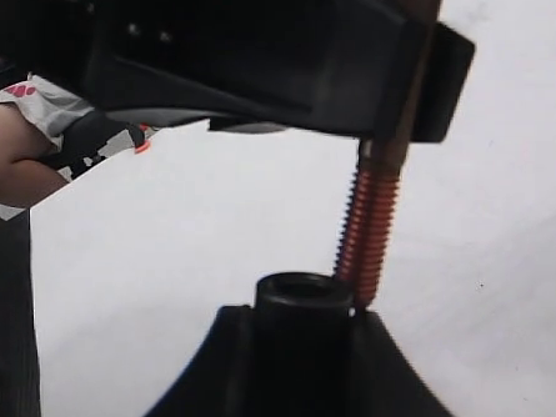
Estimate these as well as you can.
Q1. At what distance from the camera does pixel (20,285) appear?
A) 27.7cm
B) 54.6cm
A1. B

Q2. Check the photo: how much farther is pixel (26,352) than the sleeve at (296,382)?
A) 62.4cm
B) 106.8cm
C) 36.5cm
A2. C

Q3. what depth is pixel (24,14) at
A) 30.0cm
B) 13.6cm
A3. B

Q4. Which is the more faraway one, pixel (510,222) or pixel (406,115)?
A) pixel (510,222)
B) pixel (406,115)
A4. A

